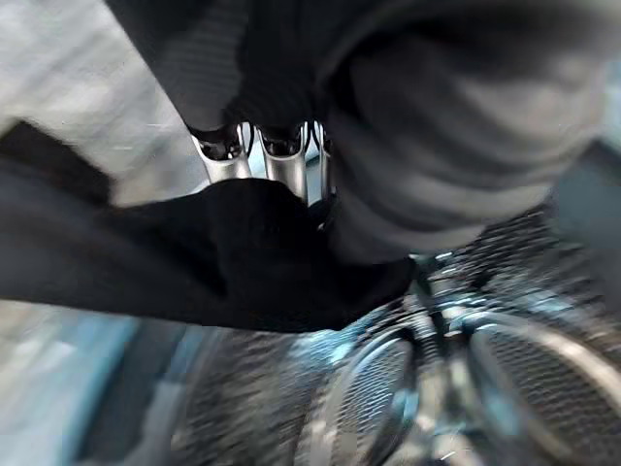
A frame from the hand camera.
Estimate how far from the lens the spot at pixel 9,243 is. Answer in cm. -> 7.5 cm.
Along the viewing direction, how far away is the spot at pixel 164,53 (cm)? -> 6.4 cm.
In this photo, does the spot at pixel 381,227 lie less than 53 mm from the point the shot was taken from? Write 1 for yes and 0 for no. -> 0
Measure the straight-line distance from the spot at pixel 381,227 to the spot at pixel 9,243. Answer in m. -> 0.092 m.
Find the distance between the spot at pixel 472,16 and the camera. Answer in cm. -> 4.0 cm.
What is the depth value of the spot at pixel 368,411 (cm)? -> 12.5 cm.
